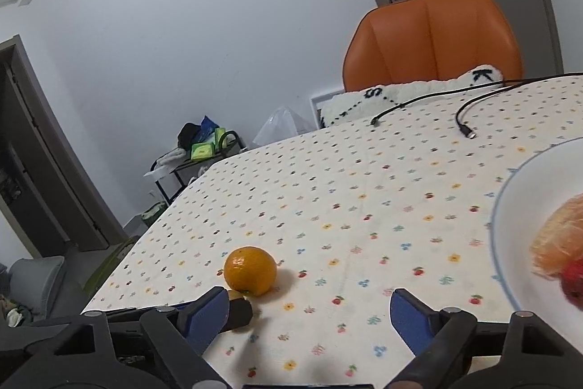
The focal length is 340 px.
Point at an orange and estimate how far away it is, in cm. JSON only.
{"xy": [250, 267], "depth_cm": 22.8}
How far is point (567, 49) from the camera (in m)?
1.08
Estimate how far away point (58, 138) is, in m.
2.04
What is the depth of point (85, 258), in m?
2.62
